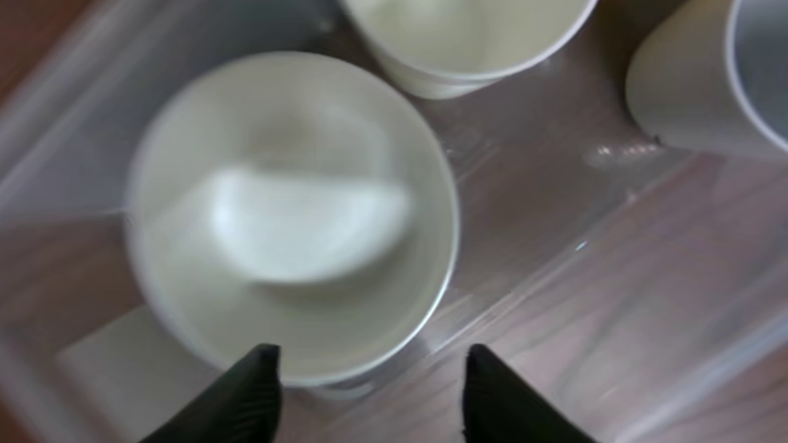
| jaw tips to the white bowl at (288, 125) forward along the gripper's pointing direction | 14.6 centimeters |
| horizontal and vertical end effector correction for the white bowl at (288, 125) | 3.8 centimeters left; 1.6 centimeters up |
